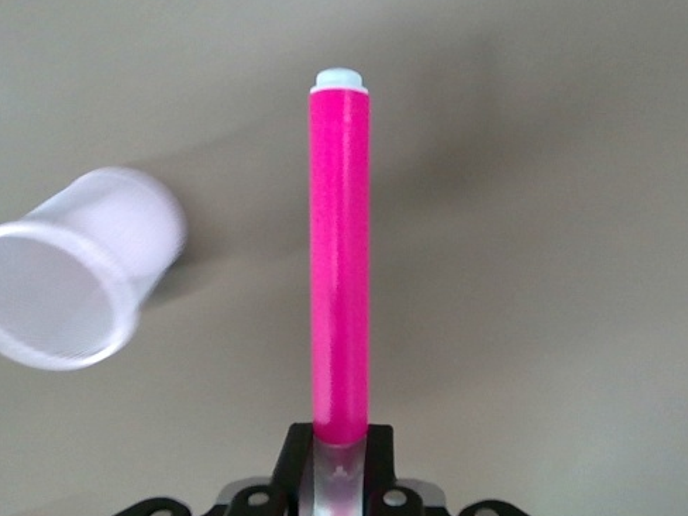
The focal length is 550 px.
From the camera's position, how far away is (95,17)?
315mm

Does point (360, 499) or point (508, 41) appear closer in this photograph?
point (360, 499)

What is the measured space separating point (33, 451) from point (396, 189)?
40.7 centimetres

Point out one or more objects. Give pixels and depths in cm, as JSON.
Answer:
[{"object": "pink cup", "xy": [61, 268], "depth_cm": 36.7}, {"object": "pink marker", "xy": [341, 274], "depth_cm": 13.1}]

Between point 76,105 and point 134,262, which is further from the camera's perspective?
point 76,105

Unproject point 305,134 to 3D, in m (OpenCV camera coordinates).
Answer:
(-0.024, -0.077, 0.341)

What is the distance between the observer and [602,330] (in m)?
0.400

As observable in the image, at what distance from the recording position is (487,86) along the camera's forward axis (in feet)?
1.048

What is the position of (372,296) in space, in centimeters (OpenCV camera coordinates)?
(2.1, 2.8, 39.7)

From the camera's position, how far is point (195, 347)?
431 mm

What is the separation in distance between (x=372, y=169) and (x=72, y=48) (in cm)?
19.1

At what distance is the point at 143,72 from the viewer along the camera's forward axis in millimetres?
329

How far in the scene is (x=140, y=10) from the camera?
12.27 inches

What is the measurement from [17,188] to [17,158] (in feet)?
0.071

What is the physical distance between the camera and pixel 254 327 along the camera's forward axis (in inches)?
16.45

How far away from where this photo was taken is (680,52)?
0.990ft

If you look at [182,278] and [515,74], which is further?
[182,278]

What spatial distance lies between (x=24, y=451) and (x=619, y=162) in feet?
1.777
